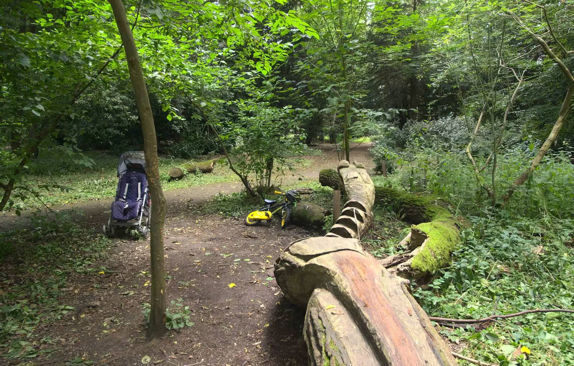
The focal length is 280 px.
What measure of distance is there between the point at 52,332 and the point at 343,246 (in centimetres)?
291

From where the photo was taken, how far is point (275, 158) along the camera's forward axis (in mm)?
7855

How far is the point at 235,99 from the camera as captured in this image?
58.4 feet

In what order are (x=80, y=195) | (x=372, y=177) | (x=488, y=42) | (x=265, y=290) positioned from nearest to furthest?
(x=265, y=290) → (x=488, y=42) → (x=80, y=195) → (x=372, y=177)

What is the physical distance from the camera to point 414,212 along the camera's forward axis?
18.0 feet

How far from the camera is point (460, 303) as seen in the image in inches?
112

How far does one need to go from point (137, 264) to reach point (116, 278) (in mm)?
442

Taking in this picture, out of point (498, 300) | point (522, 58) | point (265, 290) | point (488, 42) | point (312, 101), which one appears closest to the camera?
point (498, 300)

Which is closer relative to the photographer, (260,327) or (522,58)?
(260,327)

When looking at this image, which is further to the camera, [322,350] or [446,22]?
[446,22]

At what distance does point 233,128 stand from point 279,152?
1396 mm

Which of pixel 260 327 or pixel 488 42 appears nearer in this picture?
pixel 260 327

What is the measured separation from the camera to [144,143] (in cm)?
240

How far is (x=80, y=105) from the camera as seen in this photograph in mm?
10289

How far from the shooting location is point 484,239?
3.93 metres

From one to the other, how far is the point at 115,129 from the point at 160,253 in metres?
14.2

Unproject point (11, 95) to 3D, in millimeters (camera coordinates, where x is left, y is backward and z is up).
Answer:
(3432, -3508, 1089)

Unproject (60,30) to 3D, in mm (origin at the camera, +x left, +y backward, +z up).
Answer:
(2899, -3596, 1955)

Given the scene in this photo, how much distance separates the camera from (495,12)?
14.9 ft

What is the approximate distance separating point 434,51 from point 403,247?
4.94 meters

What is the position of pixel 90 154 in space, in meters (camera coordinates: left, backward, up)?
(10.04, -14.37, 1.47)

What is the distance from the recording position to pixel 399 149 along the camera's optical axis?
1182 cm

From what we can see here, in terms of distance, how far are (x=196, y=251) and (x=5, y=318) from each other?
7.81 ft
